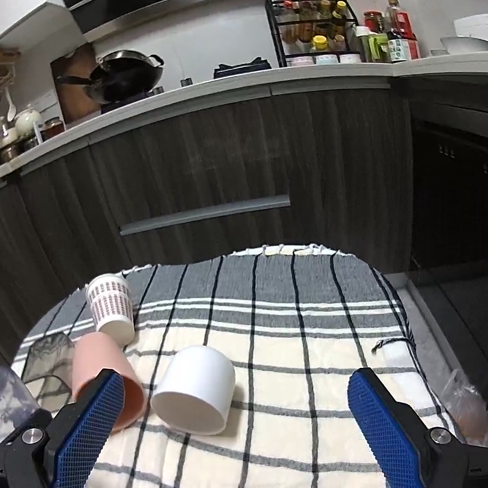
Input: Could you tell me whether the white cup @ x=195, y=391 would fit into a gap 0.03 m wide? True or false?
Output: false
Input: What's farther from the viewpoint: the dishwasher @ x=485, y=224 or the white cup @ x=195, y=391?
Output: the dishwasher
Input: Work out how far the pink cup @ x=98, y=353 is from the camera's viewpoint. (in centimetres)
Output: roughly 28.9 cm
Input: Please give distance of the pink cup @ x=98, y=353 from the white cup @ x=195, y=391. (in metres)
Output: roughly 0.124 m
